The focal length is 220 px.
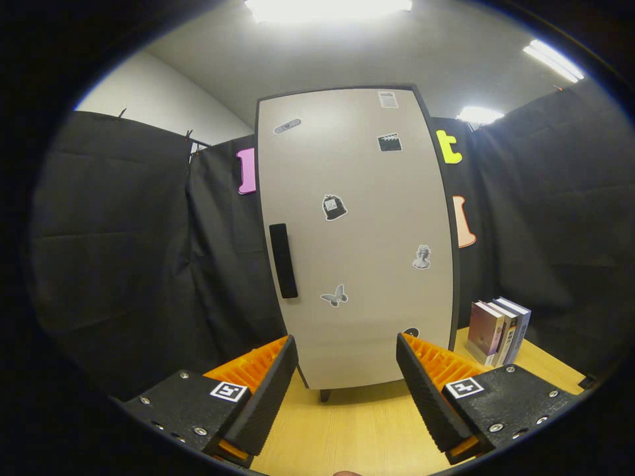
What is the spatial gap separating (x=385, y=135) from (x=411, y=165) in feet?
0.254

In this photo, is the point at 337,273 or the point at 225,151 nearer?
the point at 337,273

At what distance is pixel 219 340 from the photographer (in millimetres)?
859

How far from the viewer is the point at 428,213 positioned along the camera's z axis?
0.328 m

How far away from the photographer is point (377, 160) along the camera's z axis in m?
0.333

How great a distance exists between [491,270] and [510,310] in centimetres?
61.5

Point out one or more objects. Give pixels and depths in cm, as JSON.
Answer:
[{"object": "plaster strip", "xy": [286, 125], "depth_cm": 34.7}, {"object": "short dark leg", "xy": [323, 395], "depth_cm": 45.6}, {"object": "cabinet", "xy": [356, 238], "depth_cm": 34.1}, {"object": "clapperboard", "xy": [389, 142], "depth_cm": 33.0}, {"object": "bust", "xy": [422, 258], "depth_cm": 33.1}, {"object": "butterfly", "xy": [337, 297], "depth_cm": 34.9}]

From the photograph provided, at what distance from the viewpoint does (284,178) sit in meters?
0.350

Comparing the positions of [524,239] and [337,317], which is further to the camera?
[524,239]

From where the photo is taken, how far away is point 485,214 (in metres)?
0.885

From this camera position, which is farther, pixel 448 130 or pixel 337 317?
pixel 448 130

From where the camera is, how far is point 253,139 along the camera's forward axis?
1.147 m

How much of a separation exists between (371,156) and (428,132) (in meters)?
0.133

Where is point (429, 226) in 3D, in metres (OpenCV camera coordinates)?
(0.186, -0.024, 0.328)

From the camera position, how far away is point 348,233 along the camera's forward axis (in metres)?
0.342

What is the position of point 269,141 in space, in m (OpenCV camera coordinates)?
(-0.092, -0.200, 0.351)

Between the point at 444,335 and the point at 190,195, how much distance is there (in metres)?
1.275

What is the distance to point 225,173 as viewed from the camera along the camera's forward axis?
1.105 metres
